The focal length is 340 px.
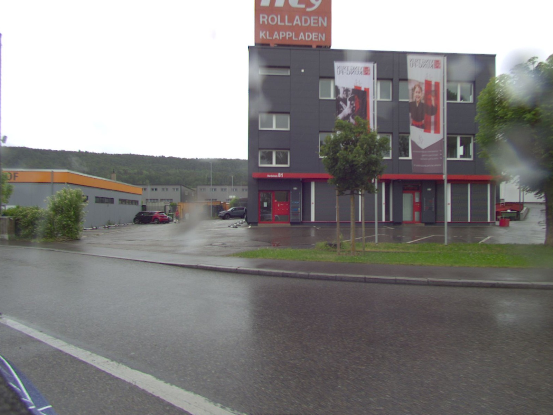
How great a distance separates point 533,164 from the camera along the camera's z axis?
10015 millimetres

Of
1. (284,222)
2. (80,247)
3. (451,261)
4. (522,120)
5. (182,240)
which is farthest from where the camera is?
(284,222)

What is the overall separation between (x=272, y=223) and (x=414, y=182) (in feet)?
37.2

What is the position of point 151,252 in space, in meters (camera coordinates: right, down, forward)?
(-4.44, 1.54, 12.48)

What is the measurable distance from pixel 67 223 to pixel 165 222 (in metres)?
23.8

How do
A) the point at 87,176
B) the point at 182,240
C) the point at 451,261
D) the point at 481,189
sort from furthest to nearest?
1. the point at 87,176
2. the point at 481,189
3. the point at 182,240
4. the point at 451,261

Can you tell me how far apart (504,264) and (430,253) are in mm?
2710

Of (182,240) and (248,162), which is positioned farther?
(248,162)

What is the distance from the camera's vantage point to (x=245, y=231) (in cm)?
2154

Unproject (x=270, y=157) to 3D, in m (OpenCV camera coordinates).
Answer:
(-0.46, -4.09, 29.20)

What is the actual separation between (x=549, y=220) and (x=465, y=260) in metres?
4.96

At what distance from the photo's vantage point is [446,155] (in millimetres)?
11874

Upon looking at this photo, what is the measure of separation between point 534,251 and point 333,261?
671 centimetres

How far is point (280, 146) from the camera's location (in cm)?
2395

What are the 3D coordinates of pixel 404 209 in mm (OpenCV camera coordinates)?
(9277, 101, 24535)

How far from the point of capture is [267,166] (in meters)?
24.2

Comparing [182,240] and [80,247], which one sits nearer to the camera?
[80,247]

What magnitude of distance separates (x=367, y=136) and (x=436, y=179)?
16.3m

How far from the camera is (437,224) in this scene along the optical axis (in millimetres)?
24263

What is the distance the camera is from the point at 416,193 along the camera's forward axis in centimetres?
2440

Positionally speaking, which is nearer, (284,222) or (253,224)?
(253,224)

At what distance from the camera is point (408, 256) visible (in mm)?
9849

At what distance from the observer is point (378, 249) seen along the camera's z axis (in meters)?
11.5
